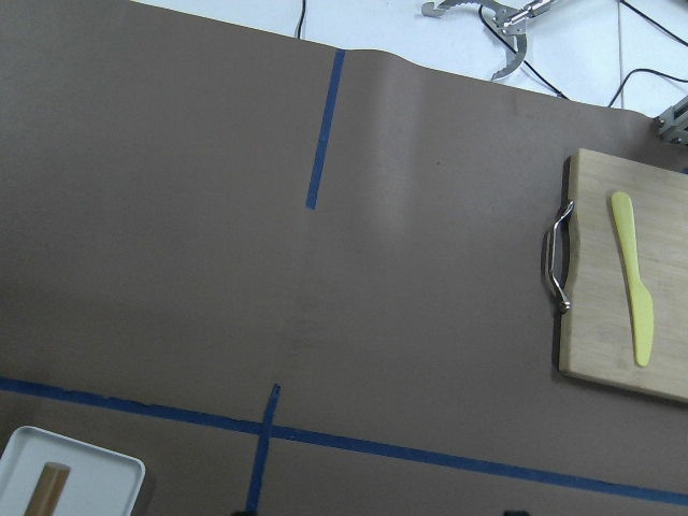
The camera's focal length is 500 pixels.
What's the distance to the surface at 5,209 from the camera position? A rough figure will do. Say it as you would aloud.
eighteen inches

What's the distance to the surface at 377,235 from the camera position? A rough figure will do. Say it as you would aloud.
nineteen inches

What's the distance to the surface at 628,168 from the camera position? A rough figure will do. Say it as you would aloud.
twenty-one inches

What's the distance to the surface at 442,36 from the camera position? A rough figure will do. Say it as you would aloud.
twenty-eight inches

What's the distance to the surface at 525,477 from the camera position? A rough figure will do. Say it as you would aloud.
seventeen inches

What's the distance to the surface at 603,58 from the camera position? A rough figure will do. Say it as you would aloud.
twenty-eight inches

What distance is the surface at 403,326 from the camera at? A rough figure will do. Say it as you would aloud.
eighteen inches

Please compute the straight-line distance between the surface at 603,58 and the surface at 403,326. A rough figure will do. Say it as you would aloud.
twenty-one inches

